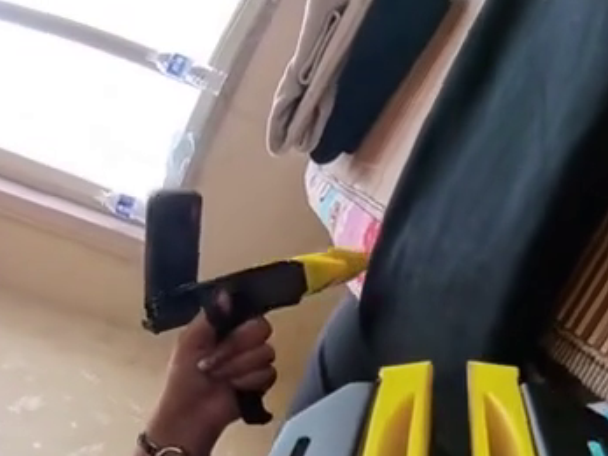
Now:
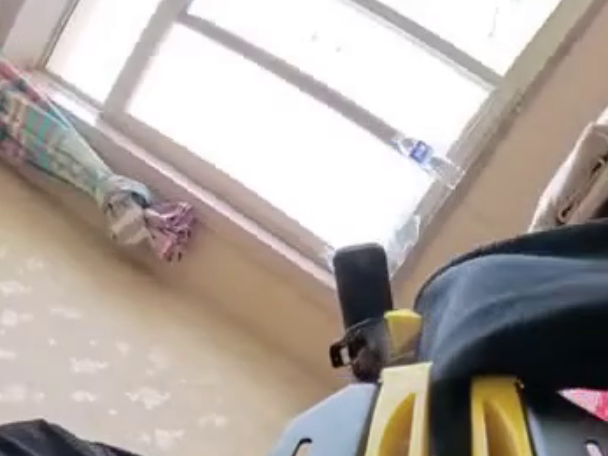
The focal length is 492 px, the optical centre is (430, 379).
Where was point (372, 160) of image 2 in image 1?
[133, 86]
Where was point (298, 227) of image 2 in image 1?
[66, 176]
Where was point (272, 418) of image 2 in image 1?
[90, 382]
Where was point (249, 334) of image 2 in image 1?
[47, 304]
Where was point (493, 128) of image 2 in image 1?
[252, 25]
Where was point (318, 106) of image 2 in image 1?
[68, 45]
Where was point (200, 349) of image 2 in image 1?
out of view
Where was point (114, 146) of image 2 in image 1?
out of view
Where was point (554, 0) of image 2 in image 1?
out of view
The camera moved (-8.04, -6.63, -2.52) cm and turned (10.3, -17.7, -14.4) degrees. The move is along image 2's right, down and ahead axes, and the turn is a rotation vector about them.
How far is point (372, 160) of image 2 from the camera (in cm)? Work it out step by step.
Match in image 1: (133, 86)
Lens distortion: too large to triangulate
Estimated depth ≈ 169.9 cm
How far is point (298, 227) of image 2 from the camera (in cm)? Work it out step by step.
Match in image 1: (66, 176)
Lens distortion: too large to triangulate
Estimated depth ≈ 177.5 cm
